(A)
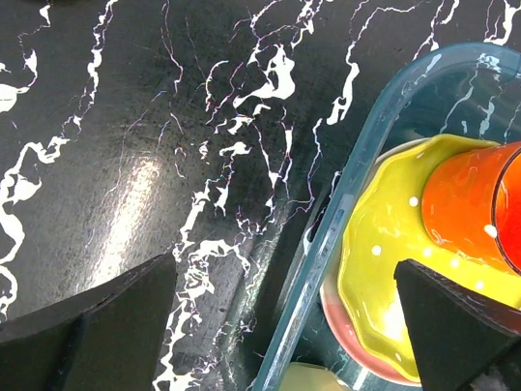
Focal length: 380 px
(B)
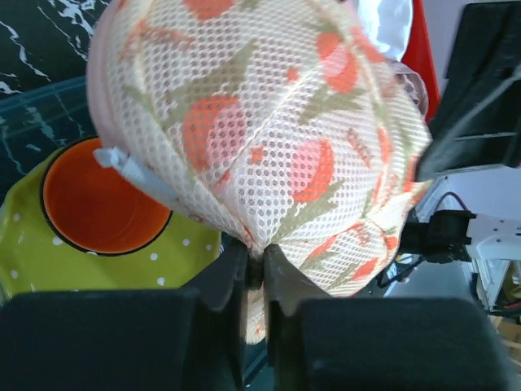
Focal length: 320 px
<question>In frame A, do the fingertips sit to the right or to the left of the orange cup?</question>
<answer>left</answer>
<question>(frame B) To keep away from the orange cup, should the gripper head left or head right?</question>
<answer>right</answer>
